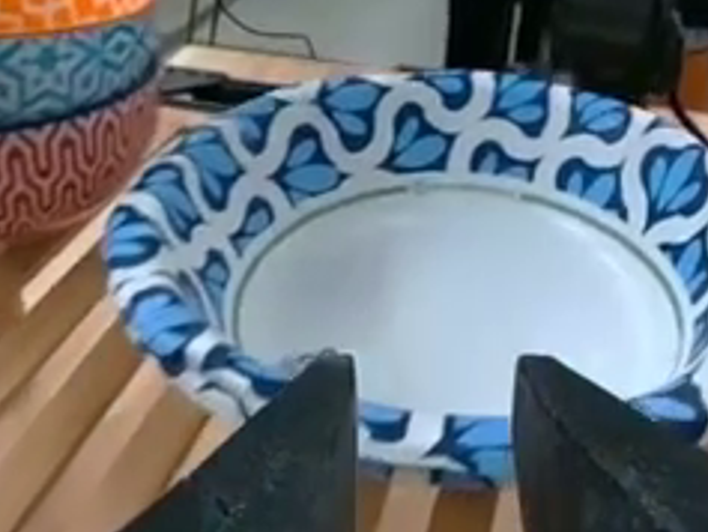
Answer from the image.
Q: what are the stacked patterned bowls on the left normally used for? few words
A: Serving or eating food
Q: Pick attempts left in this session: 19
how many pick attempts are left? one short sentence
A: There are 19 pick attempts left in this session.
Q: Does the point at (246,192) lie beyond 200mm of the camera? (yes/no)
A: Yes
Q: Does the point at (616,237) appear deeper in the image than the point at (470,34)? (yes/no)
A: No
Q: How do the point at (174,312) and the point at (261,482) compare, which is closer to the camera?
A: point at (261,482)
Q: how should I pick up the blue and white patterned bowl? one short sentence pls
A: Grip it gently by the rim and keep it level as you lift.
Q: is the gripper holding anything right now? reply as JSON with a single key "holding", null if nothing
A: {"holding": null}
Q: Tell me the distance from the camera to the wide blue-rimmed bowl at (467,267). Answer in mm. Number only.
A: 295
